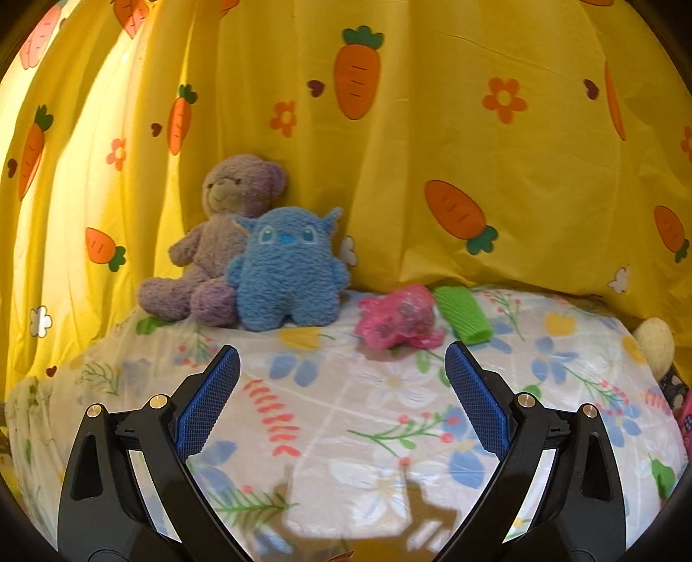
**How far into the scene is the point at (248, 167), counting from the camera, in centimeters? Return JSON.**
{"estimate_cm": 48.5}

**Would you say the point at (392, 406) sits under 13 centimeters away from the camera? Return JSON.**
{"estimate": false}

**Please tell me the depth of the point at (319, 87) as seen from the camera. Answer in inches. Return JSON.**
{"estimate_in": 13.8}

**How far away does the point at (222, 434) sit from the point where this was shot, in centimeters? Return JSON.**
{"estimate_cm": 23.2}

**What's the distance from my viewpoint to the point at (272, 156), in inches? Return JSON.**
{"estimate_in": 20.9}

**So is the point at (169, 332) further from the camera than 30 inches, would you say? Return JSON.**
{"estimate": false}

